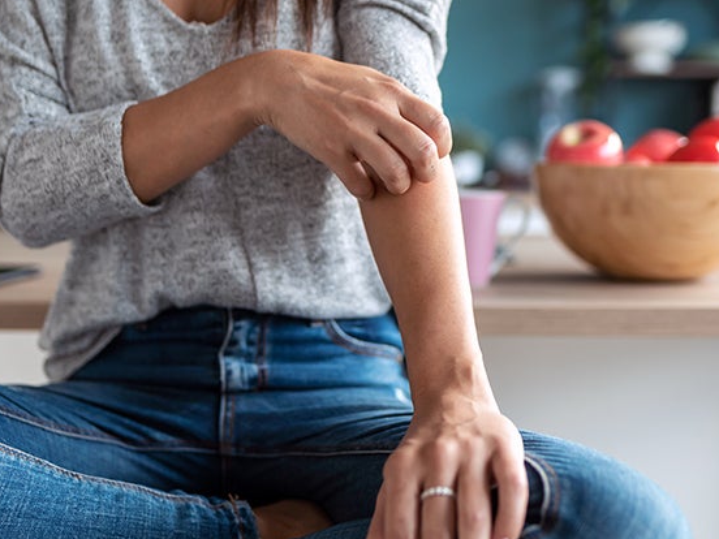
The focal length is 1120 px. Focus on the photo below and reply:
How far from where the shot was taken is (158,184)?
40.0 inches

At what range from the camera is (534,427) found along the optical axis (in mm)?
1405

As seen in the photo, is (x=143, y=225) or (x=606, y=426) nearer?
(x=143, y=225)

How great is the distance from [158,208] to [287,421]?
238 mm

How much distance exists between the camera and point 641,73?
4.57 m

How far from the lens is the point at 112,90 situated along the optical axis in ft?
3.61

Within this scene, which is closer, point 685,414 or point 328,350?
point 328,350

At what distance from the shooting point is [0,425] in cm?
90

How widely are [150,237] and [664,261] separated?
60cm

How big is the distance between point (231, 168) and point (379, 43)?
0.18 m

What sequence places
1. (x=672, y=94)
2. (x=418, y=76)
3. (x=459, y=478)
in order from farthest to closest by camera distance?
(x=672, y=94) → (x=418, y=76) → (x=459, y=478)

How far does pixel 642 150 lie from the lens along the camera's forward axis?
140 centimetres

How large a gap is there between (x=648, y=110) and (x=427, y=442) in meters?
4.43

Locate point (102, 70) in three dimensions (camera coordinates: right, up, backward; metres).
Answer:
(-0.25, 0.20, -1.10)

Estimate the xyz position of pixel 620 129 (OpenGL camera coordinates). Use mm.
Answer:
(1138, 611, -4902)

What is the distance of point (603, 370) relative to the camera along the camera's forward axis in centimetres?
139

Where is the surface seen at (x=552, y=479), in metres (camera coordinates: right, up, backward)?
(0.12, -0.13, -0.70)

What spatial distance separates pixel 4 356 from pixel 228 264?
2.28 ft

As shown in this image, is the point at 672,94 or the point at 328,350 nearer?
the point at 328,350

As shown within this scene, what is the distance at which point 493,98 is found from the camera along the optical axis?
4.95m

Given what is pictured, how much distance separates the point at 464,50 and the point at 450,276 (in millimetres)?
4163

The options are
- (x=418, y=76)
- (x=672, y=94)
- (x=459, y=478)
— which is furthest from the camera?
(x=672, y=94)

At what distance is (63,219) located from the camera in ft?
3.41
